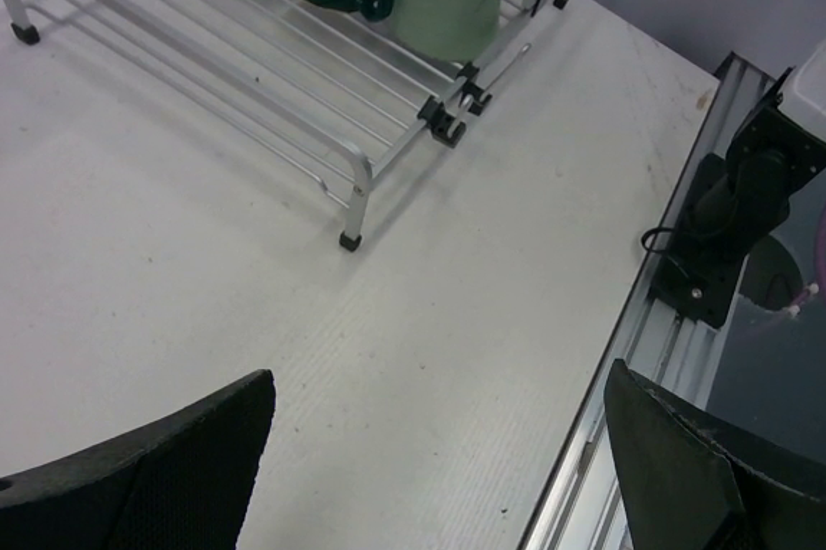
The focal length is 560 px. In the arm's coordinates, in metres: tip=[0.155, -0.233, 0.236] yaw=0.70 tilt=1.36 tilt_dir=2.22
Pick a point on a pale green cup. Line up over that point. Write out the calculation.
Pale green cup: pixel (444, 5)
Where the gripper would land: (354, 526)
Gap right in the image ≈ 0.024 m
Gap up in the image ≈ 0.371 m
Image right, in the arm's axes = (cos(yaw), sin(yaw)) = (cos(0.70), sin(0.70)) = (0.765, 0.644)
Image up, in the arm's axes = (-sin(yaw), cos(yaw)) = (-0.644, 0.765)
Move = gap right × image right + gap up × image up = 0.024 × (0.765, 0.644) + 0.371 × (-0.644, 0.765) = (-0.221, 0.299) m
Goal = tip + move = (0.155, -0.233) + (-0.221, 0.299) = (-0.066, 0.066) m
Length of the move = √((-0.221)² + 0.299²) = 0.372 m
Lined up before the move (within 0.02 m)? 0.372 ≥ 0.02, so no
